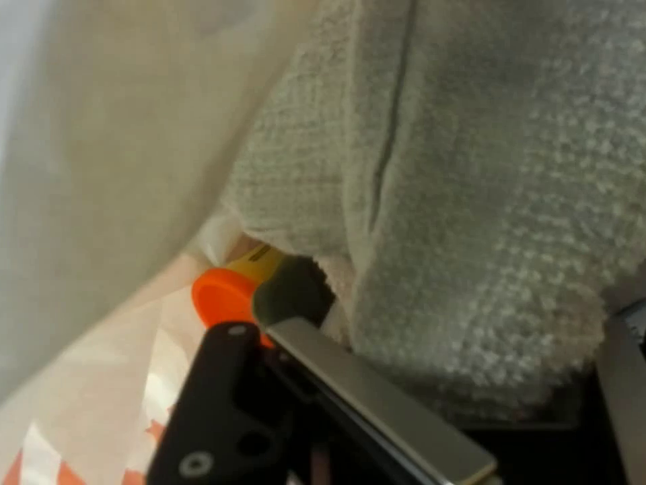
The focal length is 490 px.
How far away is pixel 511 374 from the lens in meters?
0.088

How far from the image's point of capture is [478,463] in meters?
0.069

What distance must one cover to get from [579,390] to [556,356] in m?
0.010

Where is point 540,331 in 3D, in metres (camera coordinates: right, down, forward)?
(0.039, 0.016, 0.087)

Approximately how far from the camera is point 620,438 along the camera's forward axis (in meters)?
0.076

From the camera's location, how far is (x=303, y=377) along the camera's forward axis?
0.335ft

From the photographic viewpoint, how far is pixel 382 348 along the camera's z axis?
0.094m

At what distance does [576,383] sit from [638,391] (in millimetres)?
11

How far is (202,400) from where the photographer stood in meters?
0.092

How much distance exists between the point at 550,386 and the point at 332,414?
41 millimetres

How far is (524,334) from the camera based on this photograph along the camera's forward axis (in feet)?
0.285

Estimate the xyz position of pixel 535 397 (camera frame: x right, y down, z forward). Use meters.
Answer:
(0.040, 0.029, 0.089)

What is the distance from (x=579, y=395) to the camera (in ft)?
0.297

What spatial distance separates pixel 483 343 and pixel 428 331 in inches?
0.40

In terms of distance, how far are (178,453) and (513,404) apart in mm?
59

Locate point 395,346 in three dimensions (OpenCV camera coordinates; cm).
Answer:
(1.4, 2.0, 9.3)

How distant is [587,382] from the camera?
0.096 metres

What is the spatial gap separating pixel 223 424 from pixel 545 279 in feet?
0.204
